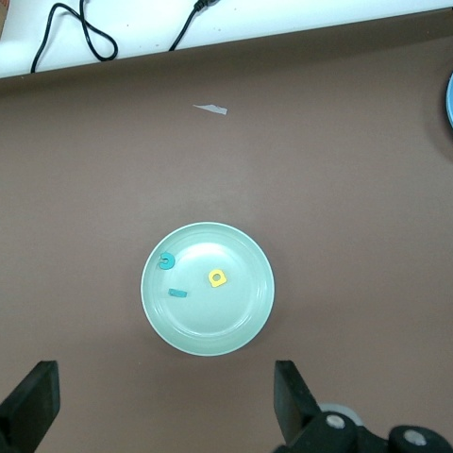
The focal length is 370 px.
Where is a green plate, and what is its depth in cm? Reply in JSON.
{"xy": [208, 320], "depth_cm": 55.8}
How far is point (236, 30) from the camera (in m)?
0.594
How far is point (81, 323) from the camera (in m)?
0.573
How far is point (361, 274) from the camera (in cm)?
56.0
